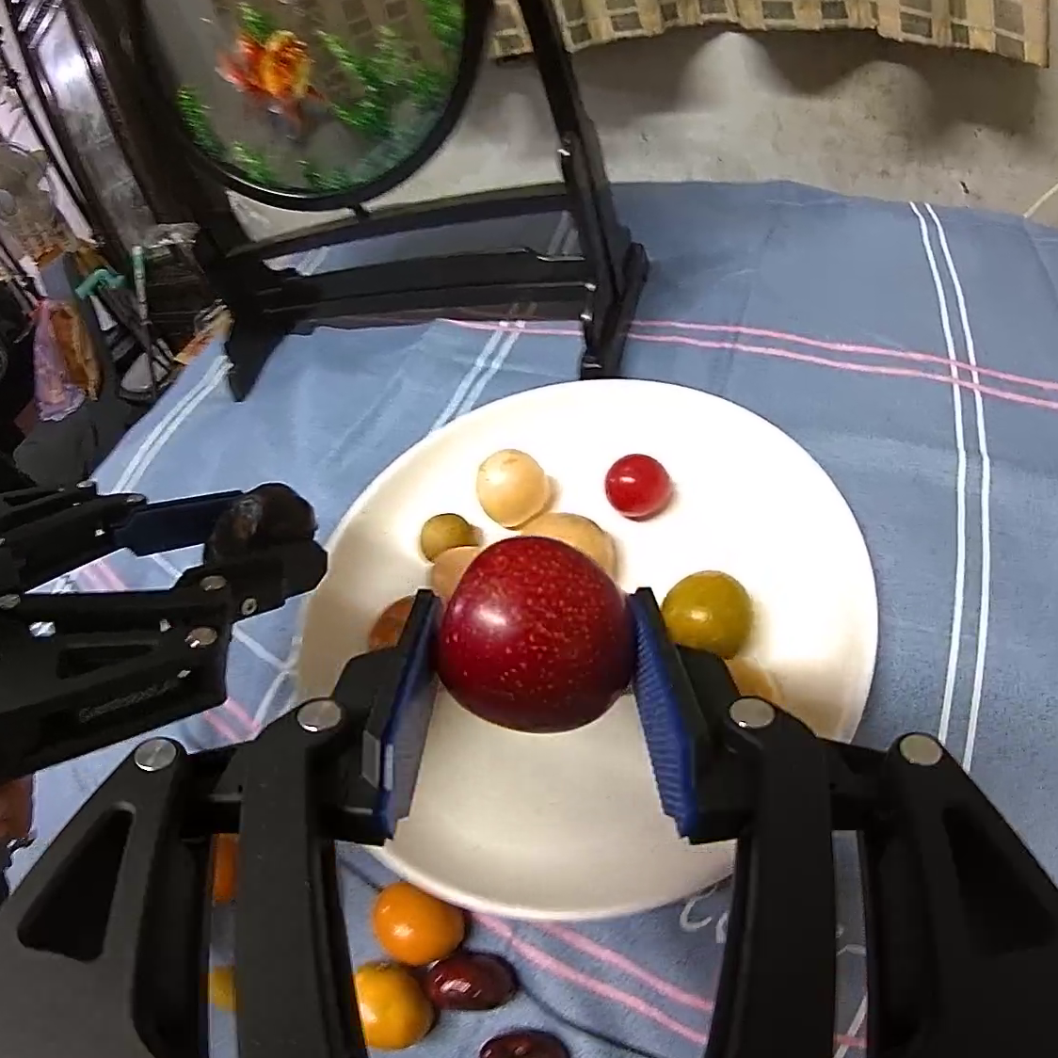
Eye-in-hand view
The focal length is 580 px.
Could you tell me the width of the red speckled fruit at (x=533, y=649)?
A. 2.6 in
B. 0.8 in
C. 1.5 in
C.
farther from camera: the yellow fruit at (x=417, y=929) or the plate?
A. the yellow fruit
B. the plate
B.
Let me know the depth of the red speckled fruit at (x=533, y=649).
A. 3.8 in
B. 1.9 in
A.
